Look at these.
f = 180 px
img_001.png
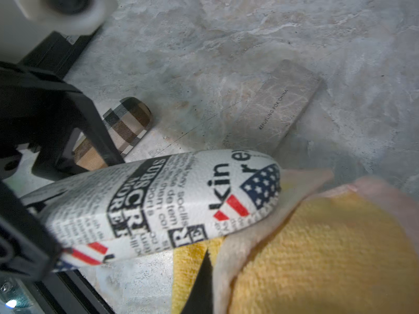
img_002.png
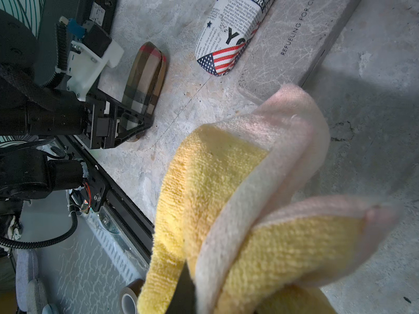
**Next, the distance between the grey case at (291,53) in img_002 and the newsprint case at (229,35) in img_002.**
3 inches.

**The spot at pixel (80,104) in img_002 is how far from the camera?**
9 inches.

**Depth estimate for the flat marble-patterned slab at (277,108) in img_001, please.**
9 inches.

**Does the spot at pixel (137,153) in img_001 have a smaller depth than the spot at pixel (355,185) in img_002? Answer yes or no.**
No.

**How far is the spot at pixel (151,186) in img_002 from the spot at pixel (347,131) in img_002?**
12 inches.

